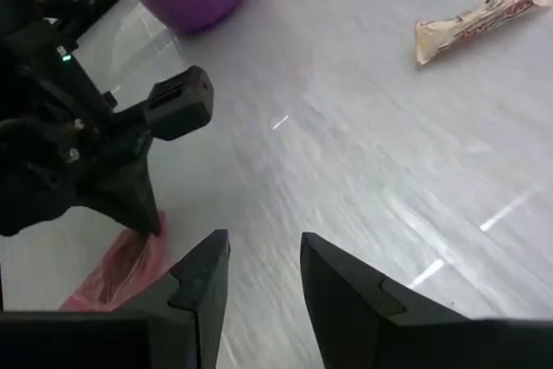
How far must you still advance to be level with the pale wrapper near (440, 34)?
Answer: 13.8 cm
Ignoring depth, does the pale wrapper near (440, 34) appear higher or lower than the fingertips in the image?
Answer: Higher
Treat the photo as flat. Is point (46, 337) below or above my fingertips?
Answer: Below
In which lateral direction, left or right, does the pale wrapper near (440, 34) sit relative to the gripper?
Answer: Right
